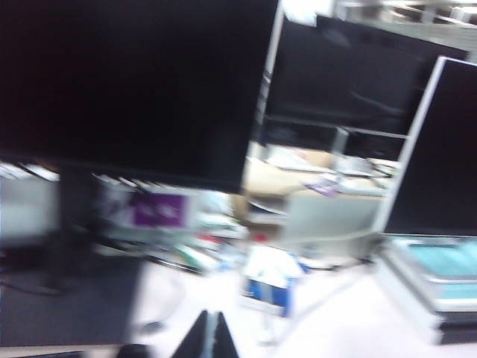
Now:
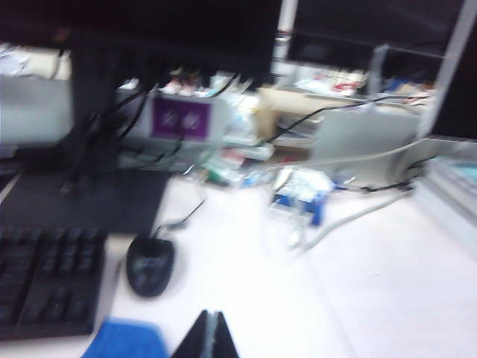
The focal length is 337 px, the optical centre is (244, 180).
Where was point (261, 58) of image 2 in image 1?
[231, 181]
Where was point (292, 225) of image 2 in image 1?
[264, 316]
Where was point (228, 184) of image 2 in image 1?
[203, 268]
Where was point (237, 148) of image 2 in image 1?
[213, 229]
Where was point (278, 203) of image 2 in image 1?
[250, 291]
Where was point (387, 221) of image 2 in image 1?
[352, 302]
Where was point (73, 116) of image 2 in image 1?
[56, 219]
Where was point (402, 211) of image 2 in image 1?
[366, 289]
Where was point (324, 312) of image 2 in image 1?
out of view
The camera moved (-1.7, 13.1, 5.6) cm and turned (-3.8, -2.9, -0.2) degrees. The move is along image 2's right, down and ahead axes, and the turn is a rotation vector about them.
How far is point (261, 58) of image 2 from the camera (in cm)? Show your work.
Same point in image 1: (231, 181)
Lens distortion: small
With the camera's turn undone = (231, 181) rotated by (3.8, 2.9, 0.2) degrees = (248, 159)
Shift in y = 159 − 58 = 101 px
Pixels from centre = 159 − 180 = -21 px
Depth = (focal length × move down − pixels from centre × move ahead) ÷ shift = (337 × 13.1 − (-21) × 5.6) ÷ 101 = (4414.7 − (-117.6)) ÷ 101 = 4532.3 ÷ 101 = 44.9 cm
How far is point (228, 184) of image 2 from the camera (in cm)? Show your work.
Same point in image 1: (203, 268)
Lens distortion: small
With the camera's turn undone = (203, 268) rotated by (3.8, 2.9, 0.2) degrees = (220, 244)
Shift in y = 244 − 184 = 60 px
Pixels from centre = 244 − 180 = 64 px
Depth = (focal length × move down − pixels from centre × move ahead) ÷ shift = (337 × 13.1 − 64 × 5.6) ÷ 60 = (4414.7 − 358.4) ÷ 60 = 4056.3 ÷ 60 = 67.6 cm
